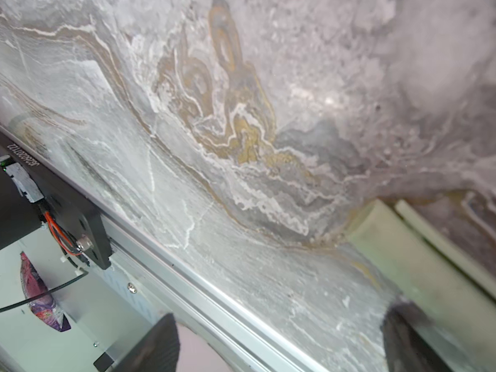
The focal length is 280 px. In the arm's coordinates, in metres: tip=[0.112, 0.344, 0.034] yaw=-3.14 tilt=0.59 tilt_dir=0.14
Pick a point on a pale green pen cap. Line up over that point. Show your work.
Pale green pen cap: at (451, 285)
Going straight down, the gripper lands at: (307, 280)
Error right in the image: about 0.043 m
Error up in the image: about 0.030 m
Image right, in the arm's axes = (cos(yaw), sin(yaw)) = (cos(-3.14), sin(-3.14)) = (-1.000, -0.002)
Image up, in the arm's axes = (-sin(yaw), cos(yaw)) = (0.002, -1.000)
Move = error right * image right + error up * image up = 0.043 * (-1.000, -0.002) + 0.030 * (0.002, -1.000) = (-0.043, -0.030) m
New position = tip + move = (0.112, 0.344) + (-0.043, -0.030) = (0.069, 0.314) m
Distance to move = sqrt((-0.043)^2 + (-0.030)^2) = 0.052 m
Lined up already (within 0.02 m)? 0.052 >= 0.02, so no
